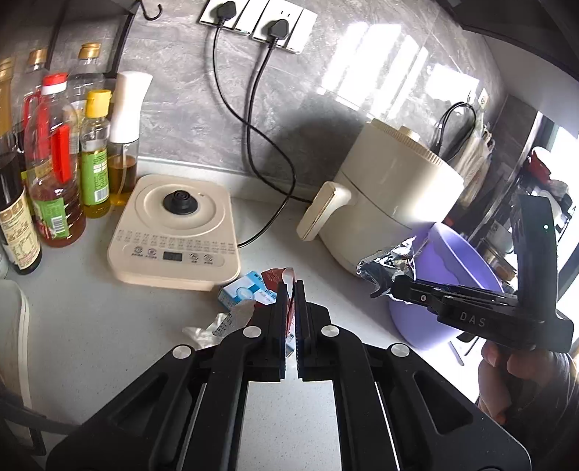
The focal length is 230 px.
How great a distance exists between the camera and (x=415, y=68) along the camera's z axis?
357mm

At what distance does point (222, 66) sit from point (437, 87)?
0.529 m

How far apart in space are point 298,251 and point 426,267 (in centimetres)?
21.7

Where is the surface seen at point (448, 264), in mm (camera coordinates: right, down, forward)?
(213, 40, 247)

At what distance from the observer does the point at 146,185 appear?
313 mm

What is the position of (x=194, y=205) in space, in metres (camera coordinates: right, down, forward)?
(-0.146, -0.046, 0.325)

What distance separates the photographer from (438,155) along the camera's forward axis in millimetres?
543

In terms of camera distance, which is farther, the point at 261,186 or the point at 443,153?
the point at 443,153

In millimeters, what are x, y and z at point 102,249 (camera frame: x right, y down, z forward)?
(-247, 20, 223)

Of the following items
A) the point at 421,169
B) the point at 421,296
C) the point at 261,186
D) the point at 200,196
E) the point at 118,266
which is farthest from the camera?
the point at 261,186

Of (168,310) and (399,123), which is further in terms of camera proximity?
(399,123)

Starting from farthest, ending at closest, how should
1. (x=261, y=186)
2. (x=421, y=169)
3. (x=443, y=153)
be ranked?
(x=443, y=153)
(x=261, y=186)
(x=421, y=169)

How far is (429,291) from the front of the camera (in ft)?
0.556

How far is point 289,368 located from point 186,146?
1.250 feet

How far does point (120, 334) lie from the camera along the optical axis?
6.57 inches

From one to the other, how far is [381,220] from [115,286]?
14.88 inches

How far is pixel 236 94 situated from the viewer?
0.318 meters

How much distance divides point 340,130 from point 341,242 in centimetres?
23.7

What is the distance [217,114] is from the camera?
333 millimetres

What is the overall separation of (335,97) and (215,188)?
289mm

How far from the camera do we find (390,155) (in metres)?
0.304

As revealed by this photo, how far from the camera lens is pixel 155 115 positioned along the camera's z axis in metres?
0.290

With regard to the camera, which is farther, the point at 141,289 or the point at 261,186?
the point at 261,186
